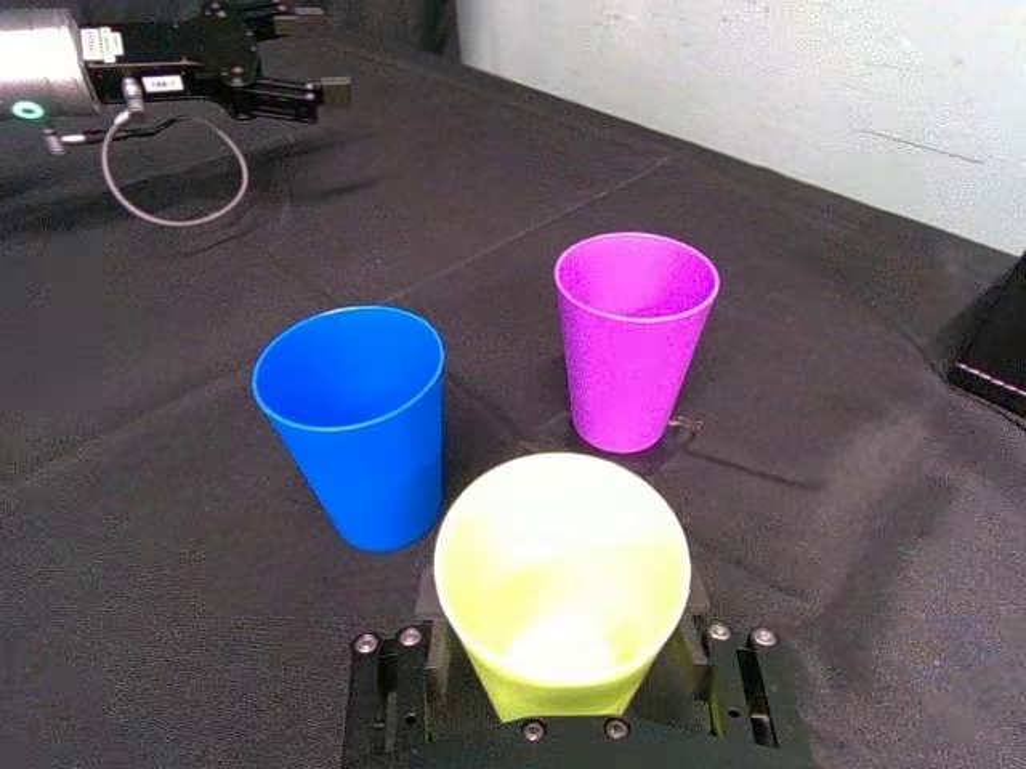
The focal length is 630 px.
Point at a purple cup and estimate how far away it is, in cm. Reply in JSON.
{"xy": [634, 334], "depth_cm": 22.8}
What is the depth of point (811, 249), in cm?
41.3
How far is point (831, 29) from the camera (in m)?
0.66
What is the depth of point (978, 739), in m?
0.20
